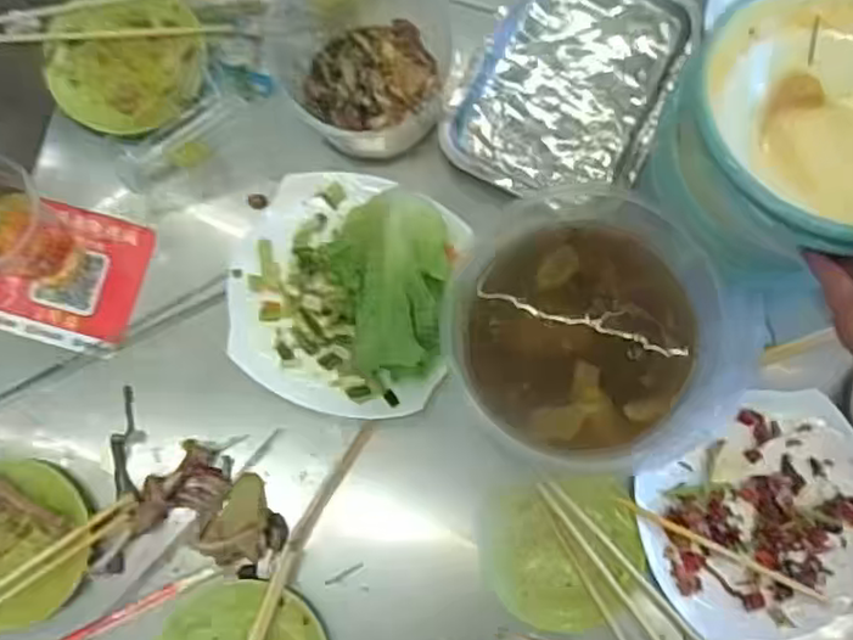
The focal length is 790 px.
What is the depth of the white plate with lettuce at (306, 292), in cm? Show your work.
Edges: (348, 173), (348, 419)
Actual size ≈ 22.6 cm
Size in the image = 419 - 173 = 246 px
Depth = focal length × actual size / size in the image = 790 × 22.6 / 246 = 72.6 cm
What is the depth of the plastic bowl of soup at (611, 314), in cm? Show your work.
Edges: (443, 336), (739, 336)
Actual size ≈ 26.4 cm
Size in the image = 739 - 443 = 296 px
Depth = focal length × actual size / size in the image = 790 × 26.4 / 296 = 70.5 cm
